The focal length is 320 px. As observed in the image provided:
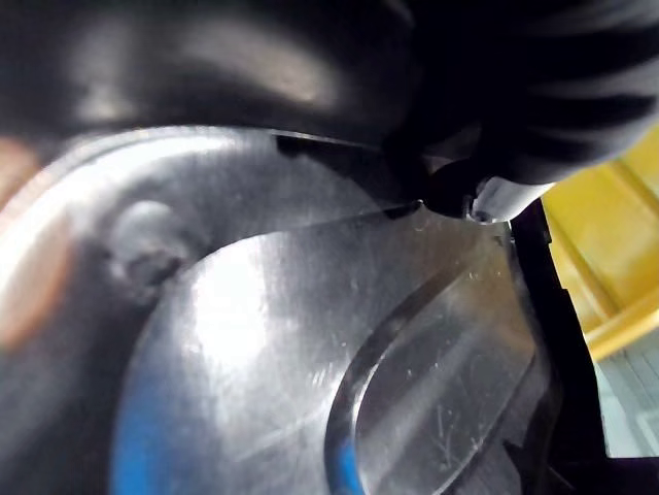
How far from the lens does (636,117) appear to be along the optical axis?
5.0cm

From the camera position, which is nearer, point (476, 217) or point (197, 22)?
point (197, 22)

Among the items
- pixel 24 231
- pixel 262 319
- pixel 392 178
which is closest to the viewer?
pixel 24 231

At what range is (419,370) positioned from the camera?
0.09 meters

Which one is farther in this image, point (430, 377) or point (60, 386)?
point (430, 377)

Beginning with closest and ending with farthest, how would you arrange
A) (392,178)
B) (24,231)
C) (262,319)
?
(24,231) → (262,319) → (392,178)

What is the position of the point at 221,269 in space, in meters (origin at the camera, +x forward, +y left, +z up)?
(0.066, 0.023, -0.001)

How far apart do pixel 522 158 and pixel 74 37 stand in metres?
0.08

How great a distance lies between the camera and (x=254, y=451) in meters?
0.06

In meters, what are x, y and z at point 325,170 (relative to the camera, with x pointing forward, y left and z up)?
(0.078, 0.003, 0.023)

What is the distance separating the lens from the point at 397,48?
0.199ft

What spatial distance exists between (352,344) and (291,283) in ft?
0.08

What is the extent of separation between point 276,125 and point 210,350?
4.7 centimetres

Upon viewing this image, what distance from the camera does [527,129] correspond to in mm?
60

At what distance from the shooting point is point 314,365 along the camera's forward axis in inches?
2.95

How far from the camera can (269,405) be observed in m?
0.07

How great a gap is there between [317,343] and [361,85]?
57mm

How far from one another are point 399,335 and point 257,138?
0.203 feet

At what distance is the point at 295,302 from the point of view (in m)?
0.07

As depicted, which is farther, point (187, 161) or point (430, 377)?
point (430, 377)

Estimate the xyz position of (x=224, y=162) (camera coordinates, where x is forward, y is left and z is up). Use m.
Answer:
(0.064, 0.022, 0.021)

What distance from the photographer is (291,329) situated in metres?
0.07

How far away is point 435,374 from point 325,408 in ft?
0.12
